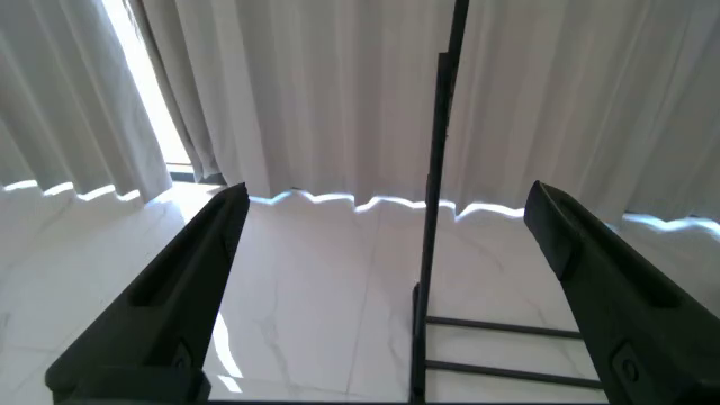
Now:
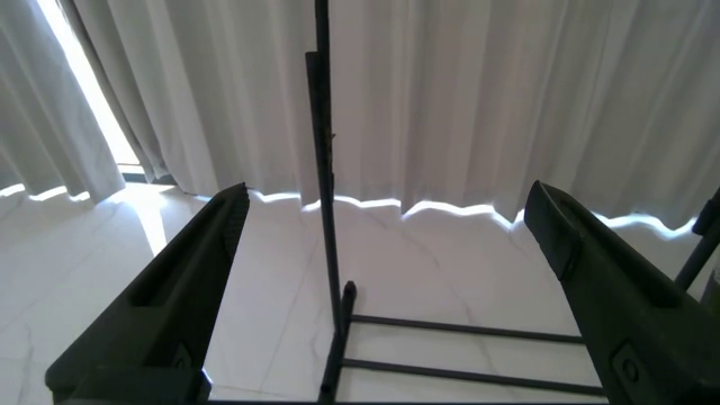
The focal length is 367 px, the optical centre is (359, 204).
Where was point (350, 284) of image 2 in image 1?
[418, 285]
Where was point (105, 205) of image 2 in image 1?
[154, 204]
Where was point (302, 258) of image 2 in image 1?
[363, 259]
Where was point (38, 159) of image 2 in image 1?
[89, 157]
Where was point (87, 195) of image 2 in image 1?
[136, 194]
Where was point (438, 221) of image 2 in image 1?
[492, 222]
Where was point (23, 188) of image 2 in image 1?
[71, 187]
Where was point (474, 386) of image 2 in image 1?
[562, 389]
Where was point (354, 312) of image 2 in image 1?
[429, 313]
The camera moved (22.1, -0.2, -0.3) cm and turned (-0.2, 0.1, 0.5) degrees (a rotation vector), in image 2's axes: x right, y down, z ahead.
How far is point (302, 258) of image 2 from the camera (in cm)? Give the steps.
Same point in image 1: (363, 259)
Lens distortion: small
With the camera's turn undone = (363, 259) rotated by (0.2, -0.1, -0.5) degrees = (363, 258)
Parallax in x = 363 - 302 = 61 px
Pixels from centre = 363 - 359 = 4 px
Depth = (focal length * move right - pixels from centre * move ahead) / parallax = (367 * 22.1 - 4 * (-0.3)) / 61 = (8110.7 - (-1.2)) / 61 = 8111.9 / 61 = 133.0 cm
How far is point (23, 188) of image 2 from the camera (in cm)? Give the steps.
Same point in image 1: (71, 187)
Lens distortion: small
With the camera's turn undone = (71, 187) rotated by (0.2, -0.1, -0.5) degrees = (70, 188)
Parallax in x = 70 - 23 = 47 px
Pixels from centre = 70 - 359 = -289 px
Depth = (focal length * move right - pixels from centre * move ahead) / parallax = (367 * 22.1 - (-289) * (-0.3)) / 47 = (8110.7 - 86.7) / 47 = 8024 / 47 = 170.7 cm
